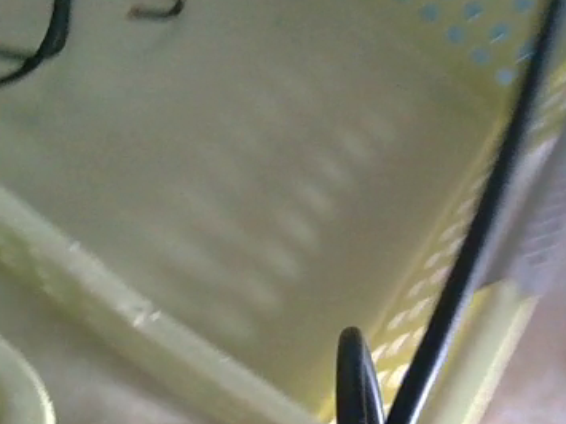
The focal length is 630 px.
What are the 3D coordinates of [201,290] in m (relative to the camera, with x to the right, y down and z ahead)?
(-0.027, 0.027, 0.220)

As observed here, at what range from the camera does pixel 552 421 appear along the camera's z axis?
0.236 m

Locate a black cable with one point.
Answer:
(499, 193)

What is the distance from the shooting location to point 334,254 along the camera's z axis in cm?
24.1

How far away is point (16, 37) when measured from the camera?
0.242m

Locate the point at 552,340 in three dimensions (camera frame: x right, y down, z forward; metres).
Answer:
(0.115, 0.055, 0.253)

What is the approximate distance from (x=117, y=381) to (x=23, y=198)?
68mm

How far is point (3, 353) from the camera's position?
0.121 metres

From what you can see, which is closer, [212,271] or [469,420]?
[469,420]

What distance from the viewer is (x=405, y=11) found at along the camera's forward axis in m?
0.287

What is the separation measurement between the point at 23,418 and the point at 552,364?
0.683ft

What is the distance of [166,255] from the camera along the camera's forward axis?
0.727 ft

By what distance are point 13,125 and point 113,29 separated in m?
0.056

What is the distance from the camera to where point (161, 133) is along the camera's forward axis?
242 mm

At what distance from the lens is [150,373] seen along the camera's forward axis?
7.96 inches

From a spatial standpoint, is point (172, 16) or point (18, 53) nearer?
point (18, 53)

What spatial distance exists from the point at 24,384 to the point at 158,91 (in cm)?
15.1

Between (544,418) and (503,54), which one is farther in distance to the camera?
(503,54)
